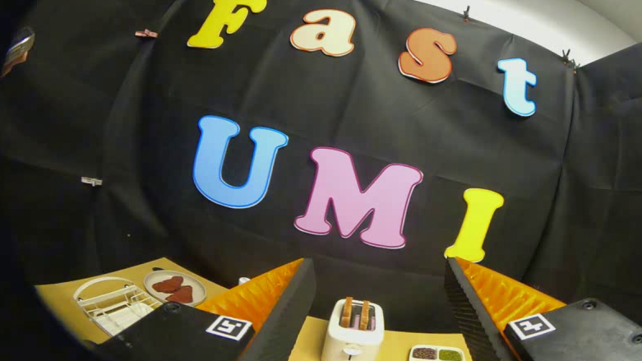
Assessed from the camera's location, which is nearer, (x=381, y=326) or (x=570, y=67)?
(x=381, y=326)

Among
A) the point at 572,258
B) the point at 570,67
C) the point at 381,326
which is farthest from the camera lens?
the point at 570,67

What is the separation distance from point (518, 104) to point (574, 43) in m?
0.91

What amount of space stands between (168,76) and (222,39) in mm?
271

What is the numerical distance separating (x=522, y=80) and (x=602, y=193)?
579 mm

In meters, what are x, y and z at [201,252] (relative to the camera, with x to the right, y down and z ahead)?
(-0.434, 0.295, 0.860)

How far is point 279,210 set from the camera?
82.5cm

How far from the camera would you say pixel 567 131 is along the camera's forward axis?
708 mm

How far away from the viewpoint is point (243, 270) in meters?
0.84

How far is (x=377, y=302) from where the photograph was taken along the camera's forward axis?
79.8 cm

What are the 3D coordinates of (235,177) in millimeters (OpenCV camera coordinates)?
(-276, -7, 837)

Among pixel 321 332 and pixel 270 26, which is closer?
pixel 321 332

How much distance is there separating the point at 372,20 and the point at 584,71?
96.1 cm

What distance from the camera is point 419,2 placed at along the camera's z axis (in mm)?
777

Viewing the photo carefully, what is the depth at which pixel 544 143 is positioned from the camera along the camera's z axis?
2.376 ft

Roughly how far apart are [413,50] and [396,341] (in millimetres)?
1065

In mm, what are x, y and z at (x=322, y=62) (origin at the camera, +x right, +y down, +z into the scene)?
(-11, -434, 804)

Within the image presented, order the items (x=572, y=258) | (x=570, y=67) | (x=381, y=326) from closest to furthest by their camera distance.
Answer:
(x=381, y=326), (x=572, y=258), (x=570, y=67)

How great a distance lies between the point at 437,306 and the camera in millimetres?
779

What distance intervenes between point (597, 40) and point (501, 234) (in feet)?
5.52

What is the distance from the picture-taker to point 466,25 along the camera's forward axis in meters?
0.75

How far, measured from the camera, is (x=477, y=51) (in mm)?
747

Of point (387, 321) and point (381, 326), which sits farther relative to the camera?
point (387, 321)
